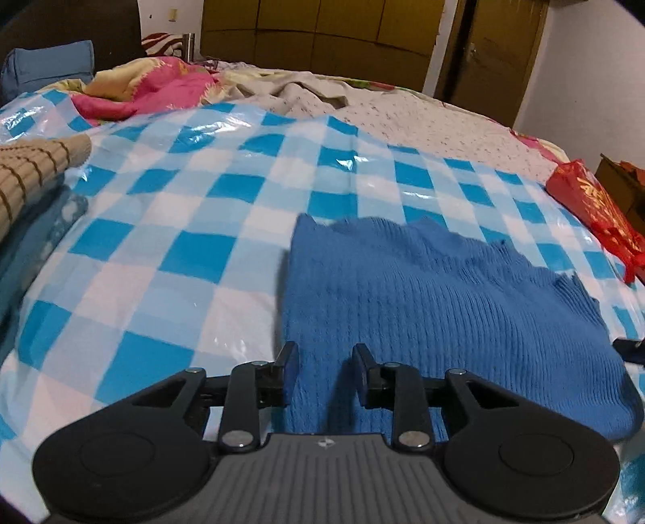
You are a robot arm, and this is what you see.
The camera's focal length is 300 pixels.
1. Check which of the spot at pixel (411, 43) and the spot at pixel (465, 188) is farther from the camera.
the spot at pixel (411, 43)
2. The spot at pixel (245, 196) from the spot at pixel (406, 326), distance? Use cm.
21.0cm
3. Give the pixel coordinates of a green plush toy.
can't see any green plush toy
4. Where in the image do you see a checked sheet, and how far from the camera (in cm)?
(161, 225), 24.8cm
